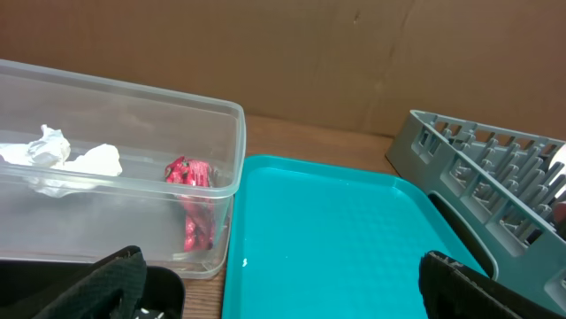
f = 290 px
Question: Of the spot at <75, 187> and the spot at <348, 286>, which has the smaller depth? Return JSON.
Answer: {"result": "spot at <75, 187>"}

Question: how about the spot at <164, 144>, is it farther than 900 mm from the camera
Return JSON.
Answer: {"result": false}

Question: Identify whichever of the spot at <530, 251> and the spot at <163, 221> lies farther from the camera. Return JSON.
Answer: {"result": "spot at <530, 251>"}

